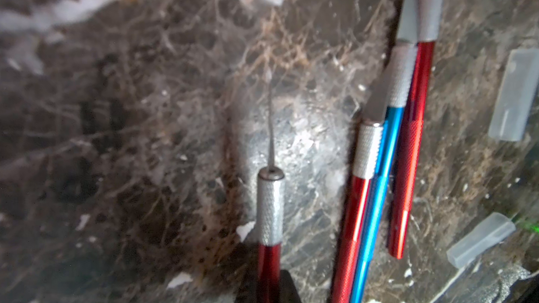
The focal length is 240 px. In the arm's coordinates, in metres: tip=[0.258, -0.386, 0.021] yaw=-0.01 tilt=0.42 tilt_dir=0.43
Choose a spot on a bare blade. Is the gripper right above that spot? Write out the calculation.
Bare blade: pixel (406, 34)
Going straight down, the gripper lands at: (262, 275)
Offset right in the picture ≈ 0.054 m
Offset up in the picture ≈ 0.088 m
Picture right, in the arm's axes = (cos(yaw), sin(yaw)) = (cos(-0.01), sin(-0.01)) = (1.000, -0.010)
Picture up, in the arm's axes = (-sin(yaw), cos(yaw)) = (0.010, 1.000)
Move = offset right · picture right + offset up · picture up = 0.054 · (1.000, -0.010) + 0.088 · (0.010, 1.000) = (0.055, 0.087) m
Target = tip + move = (0.258, -0.386) + (0.055, 0.087) = (0.313, -0.299) m
Distance to move = √(0.055² + 0.087²) = 0.103 m
Lined up (within 0.02 m)? 0.103 ≥ 0.02, so no
